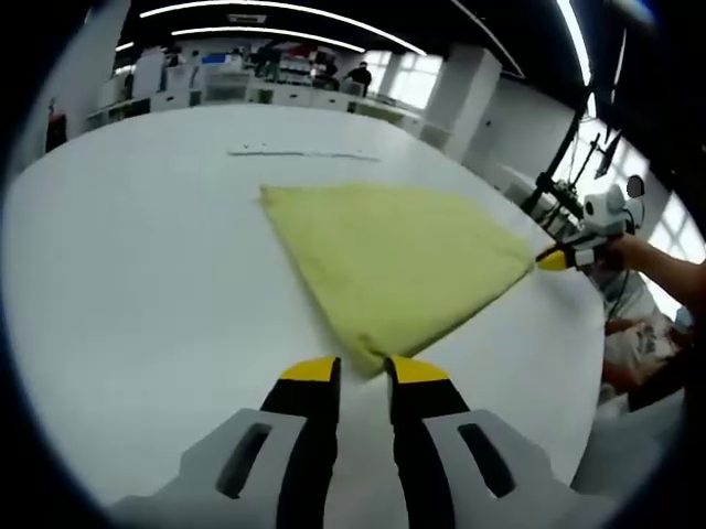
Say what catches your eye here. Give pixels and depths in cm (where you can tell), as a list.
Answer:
- white table (132, 277)
- yellow garment (396, 259): 20.7 cm
- thin pale strip (305, 154): 36.3 cm

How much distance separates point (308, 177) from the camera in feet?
0.969

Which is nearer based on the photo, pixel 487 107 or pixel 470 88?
pixel 470 88

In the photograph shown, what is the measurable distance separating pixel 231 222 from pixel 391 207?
18.3cm

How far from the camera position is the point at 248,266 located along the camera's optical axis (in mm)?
159

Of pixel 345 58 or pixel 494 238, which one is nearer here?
pixel 494 238

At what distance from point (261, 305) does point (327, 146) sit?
391 millimetres

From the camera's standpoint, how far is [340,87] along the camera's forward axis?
2.909m

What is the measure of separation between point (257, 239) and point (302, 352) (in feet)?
0.344

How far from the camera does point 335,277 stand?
16.8 centimetres

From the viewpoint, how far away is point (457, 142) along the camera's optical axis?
3656mm

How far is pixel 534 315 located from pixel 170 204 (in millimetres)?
423

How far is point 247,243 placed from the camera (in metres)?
0.175

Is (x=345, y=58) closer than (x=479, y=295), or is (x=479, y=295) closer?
(x=479, y=295)

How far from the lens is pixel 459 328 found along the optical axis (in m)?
0.171

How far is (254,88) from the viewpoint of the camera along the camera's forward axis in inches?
61.76

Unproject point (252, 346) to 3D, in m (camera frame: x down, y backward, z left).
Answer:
(0.050, -0.116, 0.063)

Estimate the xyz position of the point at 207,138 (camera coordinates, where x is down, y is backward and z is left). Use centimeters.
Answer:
(-23.9, -34.0, 30.5)
